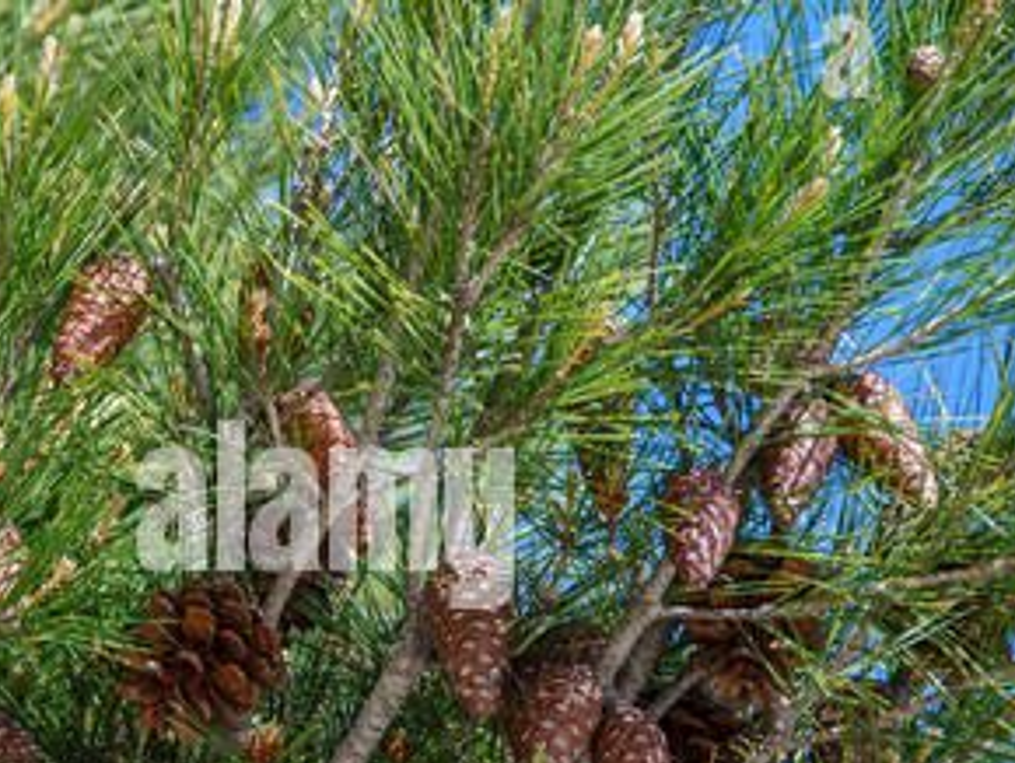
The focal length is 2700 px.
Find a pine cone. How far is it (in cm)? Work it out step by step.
Location: (320, 446)
Edge pixels: (302, 383), (358, 551)
Apparent span = sqrt((358 - 302)^2 + (551 - 383)^2) = 177 px
True span ≈ 8.0 cm
Depth = focal length * true span / apparent span = 2700 * 8.0 / 177 = 122.0 cm
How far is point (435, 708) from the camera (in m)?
1.323
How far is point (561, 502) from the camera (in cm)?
129.0
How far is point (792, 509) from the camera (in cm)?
127.0
